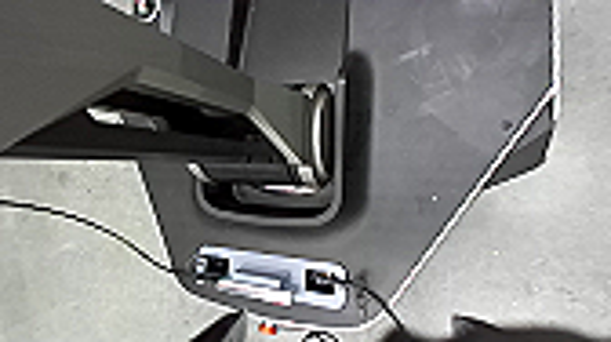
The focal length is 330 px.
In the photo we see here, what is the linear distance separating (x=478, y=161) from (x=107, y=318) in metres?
1.101

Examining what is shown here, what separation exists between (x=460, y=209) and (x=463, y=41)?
0.192m

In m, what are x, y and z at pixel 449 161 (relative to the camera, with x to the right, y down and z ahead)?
(0.162, -0.010, 0.369)

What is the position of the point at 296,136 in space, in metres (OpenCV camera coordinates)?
(-0.009, -0.036, 0.339)

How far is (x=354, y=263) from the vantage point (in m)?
0.393

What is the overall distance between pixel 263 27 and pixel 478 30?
321 mm

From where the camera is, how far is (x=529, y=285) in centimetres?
60.9

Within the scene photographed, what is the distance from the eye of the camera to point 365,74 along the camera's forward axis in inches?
16.12

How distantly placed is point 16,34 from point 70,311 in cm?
121.8

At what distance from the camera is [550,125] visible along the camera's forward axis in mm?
350

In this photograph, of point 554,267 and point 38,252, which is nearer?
point 554,267

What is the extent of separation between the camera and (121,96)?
0.751 feet

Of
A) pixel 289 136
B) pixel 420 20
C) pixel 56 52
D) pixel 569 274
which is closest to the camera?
pixel 56 52

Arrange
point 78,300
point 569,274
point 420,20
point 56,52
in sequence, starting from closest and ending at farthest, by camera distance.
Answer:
1. point 56,52
2. point 420,20
3. point 569,274
4. point 78,300

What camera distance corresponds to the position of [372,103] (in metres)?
0.403

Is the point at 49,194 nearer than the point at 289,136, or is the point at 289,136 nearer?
the point at 289,136

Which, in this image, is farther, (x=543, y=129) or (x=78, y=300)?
(x=78, y=300)

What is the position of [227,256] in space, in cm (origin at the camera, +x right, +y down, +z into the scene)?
(-11.0, 12.2, 46.6)

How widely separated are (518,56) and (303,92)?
0.775ft

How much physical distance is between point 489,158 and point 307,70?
0.267 meters

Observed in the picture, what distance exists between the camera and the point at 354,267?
0.393 meters

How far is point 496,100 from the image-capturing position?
0.360 m

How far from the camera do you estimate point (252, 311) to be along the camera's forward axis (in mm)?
447
